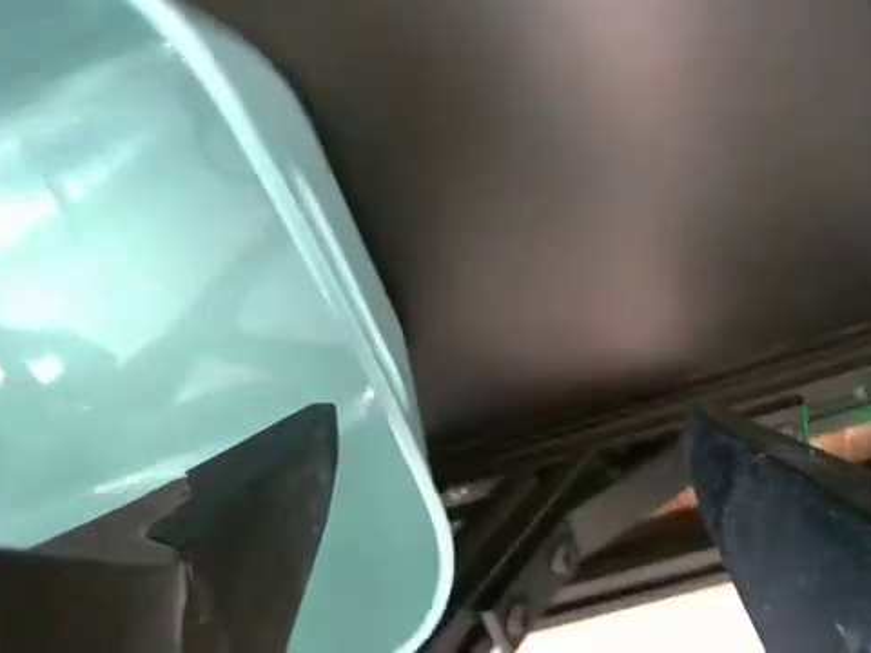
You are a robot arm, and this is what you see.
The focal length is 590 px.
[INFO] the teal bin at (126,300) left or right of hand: left
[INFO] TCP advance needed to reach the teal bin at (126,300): 0.070 m
